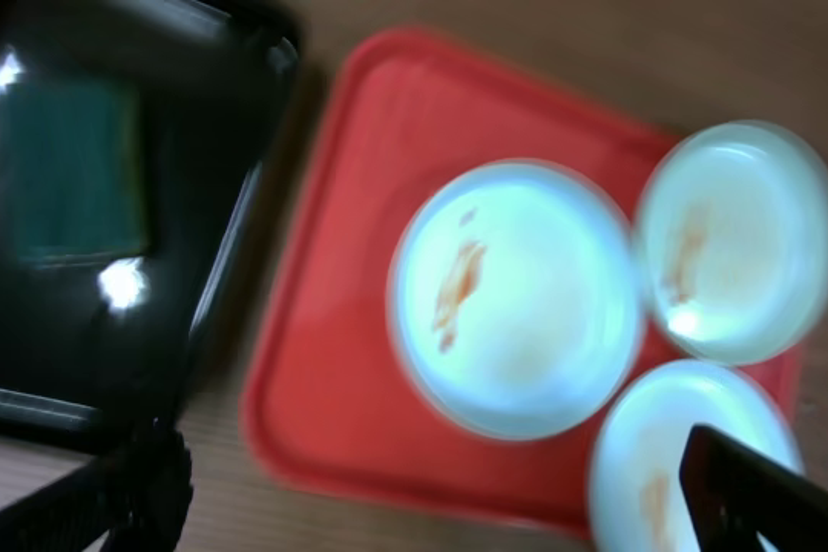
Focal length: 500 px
> Looking at the image, is the green sponge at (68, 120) situated on the gripper's left or right?
Left
> Along the line the hand is pointing, how far ahead of the fingertips does the green sponge lie?
19.4 centimeters
> How far past the fingertips, in the pointing direction, is the tray at (436, 112)?
28.6 centimeters
